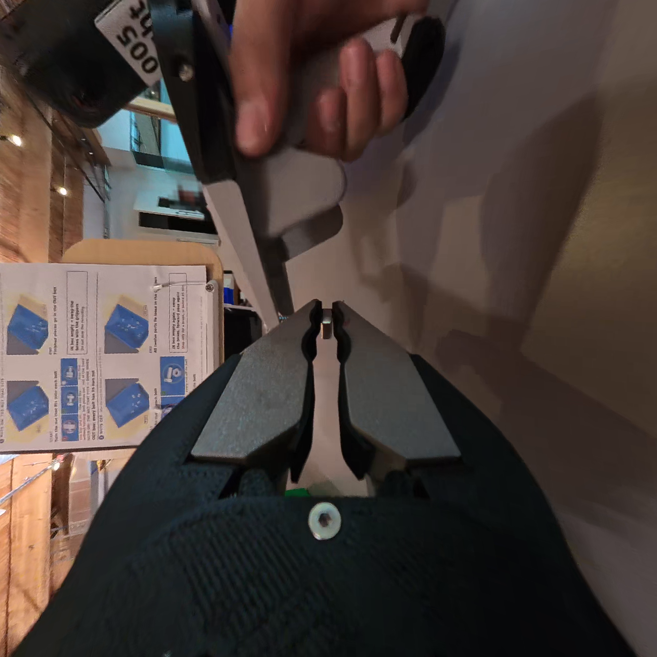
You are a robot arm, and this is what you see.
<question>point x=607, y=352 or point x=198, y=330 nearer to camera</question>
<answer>Of point x=607, y=352 and point x=198, y=330, the one in front from the camera's view is point x=607, y=352.</answer>
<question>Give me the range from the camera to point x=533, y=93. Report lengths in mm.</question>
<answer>Point x=533, y=93 lies at roughly 113 millimeters from the camera.</answer>
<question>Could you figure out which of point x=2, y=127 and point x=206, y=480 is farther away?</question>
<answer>Seen from the camera, of point x=2, y=127 and point x=206, y=480 the further one is point x=2, y=127.</answer>
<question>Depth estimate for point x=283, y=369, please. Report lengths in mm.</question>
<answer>Point x=283, y=369 has a depth from the camera of 89 millimeters.</answer>
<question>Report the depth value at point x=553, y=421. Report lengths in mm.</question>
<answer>From the viewpoint of this photo, point x=553, y=421 is 108 millimeters away.</answer>
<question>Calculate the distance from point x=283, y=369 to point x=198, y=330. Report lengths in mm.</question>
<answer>Point x=198, y=330 lies at a distance from point x=283, y=369 of about 400 millimeters.</answer>
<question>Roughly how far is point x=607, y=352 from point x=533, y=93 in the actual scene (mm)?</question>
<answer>A straight line from point x=607, y=352 to point x=533, y=93 would be 107 millimeters long.</answer>
